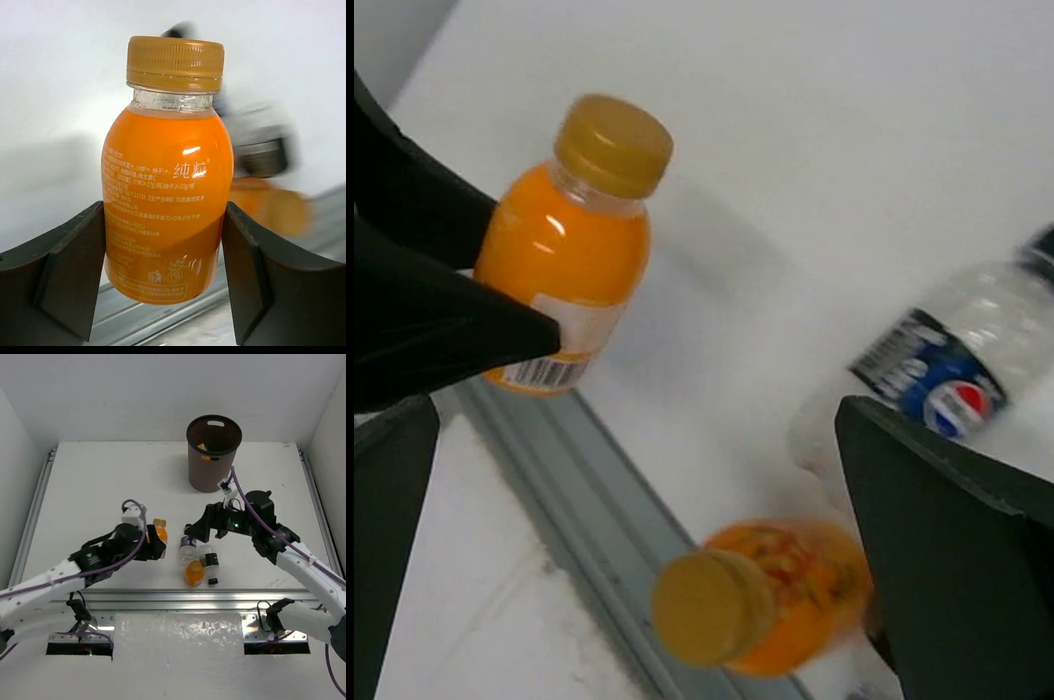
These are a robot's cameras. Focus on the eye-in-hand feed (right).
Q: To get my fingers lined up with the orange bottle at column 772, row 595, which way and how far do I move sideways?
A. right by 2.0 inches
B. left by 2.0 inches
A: A
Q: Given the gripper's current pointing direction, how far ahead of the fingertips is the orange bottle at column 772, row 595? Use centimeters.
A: 0.5 centimeters
